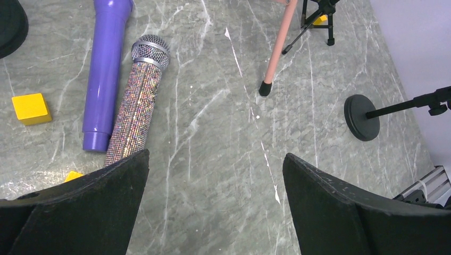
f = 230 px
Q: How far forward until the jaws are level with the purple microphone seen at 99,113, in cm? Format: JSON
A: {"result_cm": 9.5}
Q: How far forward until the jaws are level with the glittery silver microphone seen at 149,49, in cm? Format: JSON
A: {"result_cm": 17.8}
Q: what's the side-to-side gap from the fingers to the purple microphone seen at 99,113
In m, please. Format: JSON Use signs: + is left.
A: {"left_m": 0.138}
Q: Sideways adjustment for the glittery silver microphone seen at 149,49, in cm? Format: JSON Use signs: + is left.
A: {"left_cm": 9.1}
